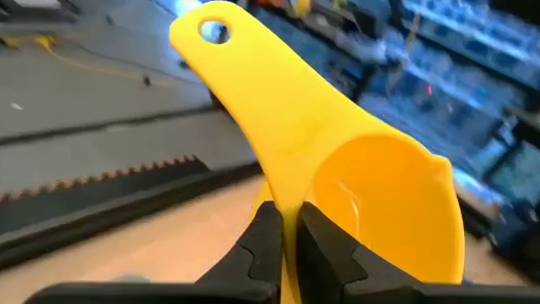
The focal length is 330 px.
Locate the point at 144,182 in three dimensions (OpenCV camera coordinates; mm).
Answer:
(-622, 150, 1607)

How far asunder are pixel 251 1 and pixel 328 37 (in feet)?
2.09

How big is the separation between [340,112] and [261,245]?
0.06m

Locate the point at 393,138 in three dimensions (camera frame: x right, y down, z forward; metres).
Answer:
(0.046, -0.005, 0.125)

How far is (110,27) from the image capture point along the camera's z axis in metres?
2.96

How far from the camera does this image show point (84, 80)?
2.14 m

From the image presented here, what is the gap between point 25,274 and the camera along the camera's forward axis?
273mm

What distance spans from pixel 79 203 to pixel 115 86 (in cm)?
112.6

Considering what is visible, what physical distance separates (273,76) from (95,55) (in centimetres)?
278.0

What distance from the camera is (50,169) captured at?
1.46 meters

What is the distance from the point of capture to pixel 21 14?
2436 mm

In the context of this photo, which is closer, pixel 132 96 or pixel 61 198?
pixel 61 198

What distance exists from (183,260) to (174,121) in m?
1.91

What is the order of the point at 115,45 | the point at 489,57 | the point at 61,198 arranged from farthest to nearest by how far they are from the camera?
the point at 489,57 → the point at 115,45 → the point at 61,198

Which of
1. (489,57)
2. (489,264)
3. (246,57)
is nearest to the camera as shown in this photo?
(246,57)

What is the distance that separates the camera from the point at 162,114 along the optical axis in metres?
2.18

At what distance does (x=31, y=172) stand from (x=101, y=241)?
1396 millimetres

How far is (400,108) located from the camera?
3.46 metres

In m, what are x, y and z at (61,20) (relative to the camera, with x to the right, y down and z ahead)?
(-1.746, -1.102, 2.682)

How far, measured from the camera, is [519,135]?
93.3 cm

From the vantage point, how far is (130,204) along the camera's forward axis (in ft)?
1.18

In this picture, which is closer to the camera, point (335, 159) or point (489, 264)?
point (335, 159)

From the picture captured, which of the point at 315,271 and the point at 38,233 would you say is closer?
the point at 315,271
